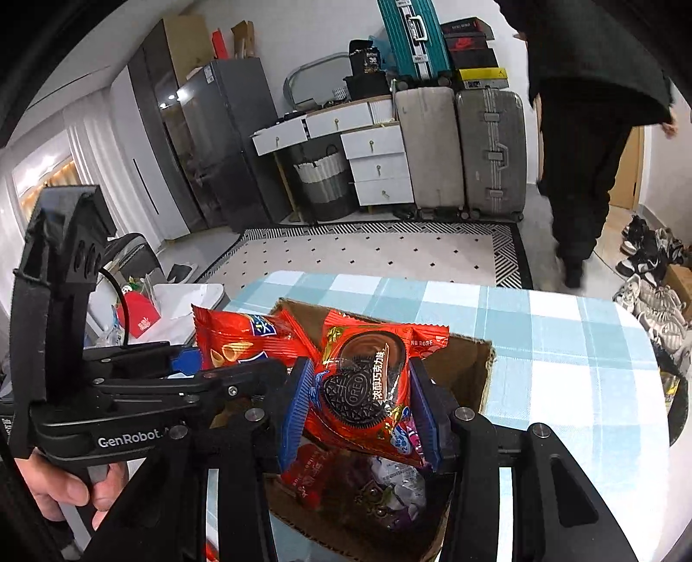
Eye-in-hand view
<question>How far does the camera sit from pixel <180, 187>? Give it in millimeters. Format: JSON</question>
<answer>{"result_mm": 2061}</answer>
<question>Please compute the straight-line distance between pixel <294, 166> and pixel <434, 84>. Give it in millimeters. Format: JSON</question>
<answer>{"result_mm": 1056}</answer>
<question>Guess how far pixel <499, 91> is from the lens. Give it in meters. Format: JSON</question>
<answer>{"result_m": 0.850}</answer>
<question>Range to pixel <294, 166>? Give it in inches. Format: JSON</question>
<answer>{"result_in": 63.7}</answer>
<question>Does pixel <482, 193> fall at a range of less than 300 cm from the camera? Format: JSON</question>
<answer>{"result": true}</answer>
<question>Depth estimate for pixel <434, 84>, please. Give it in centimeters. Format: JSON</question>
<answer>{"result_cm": 100.8}</answer>
